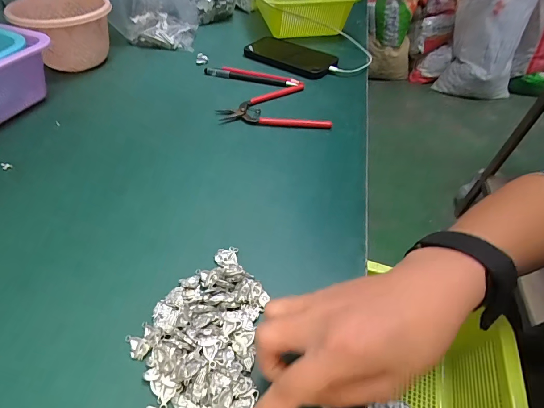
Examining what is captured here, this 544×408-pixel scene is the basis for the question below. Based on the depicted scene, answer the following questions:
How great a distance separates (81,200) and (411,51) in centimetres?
230.5

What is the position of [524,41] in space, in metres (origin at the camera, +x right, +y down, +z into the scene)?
(1.434, -0.929, 2.012)

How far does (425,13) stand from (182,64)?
6.945 feet

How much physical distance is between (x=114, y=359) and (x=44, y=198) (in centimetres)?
20.3

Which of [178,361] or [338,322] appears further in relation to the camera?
[178,361]

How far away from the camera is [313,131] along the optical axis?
446mm

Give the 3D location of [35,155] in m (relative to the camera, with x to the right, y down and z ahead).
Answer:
(-0.288, -0.059, 0.380)

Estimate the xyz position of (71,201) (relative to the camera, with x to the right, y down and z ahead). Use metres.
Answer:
(-0.213, -0.002, 0.334)

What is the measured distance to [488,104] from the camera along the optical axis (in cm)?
219.4

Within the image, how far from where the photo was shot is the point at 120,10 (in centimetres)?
62.2

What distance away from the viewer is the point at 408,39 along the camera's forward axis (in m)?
2.087

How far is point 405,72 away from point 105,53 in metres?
2.129

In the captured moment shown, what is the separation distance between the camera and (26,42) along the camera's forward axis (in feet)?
1.377

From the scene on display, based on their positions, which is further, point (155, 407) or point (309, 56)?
point (309, 56)

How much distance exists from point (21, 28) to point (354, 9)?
2.042ft

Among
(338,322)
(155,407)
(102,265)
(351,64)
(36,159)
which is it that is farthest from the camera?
(351,64)

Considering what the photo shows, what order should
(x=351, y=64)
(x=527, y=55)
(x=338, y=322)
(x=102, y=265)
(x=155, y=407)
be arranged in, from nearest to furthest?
1. (x=338, y=322)
2. (x=155, y=407)
3. (x=102, y=265)
4. (x=351, y=64)
5. (x=527, y=55)

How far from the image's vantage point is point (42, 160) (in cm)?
37.7

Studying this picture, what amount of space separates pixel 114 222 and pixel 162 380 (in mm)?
168

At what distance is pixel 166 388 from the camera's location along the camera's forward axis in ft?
0.711

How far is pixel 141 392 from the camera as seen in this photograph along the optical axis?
0.217 metres

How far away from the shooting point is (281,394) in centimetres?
17.2

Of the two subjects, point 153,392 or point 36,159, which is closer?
point 153,392
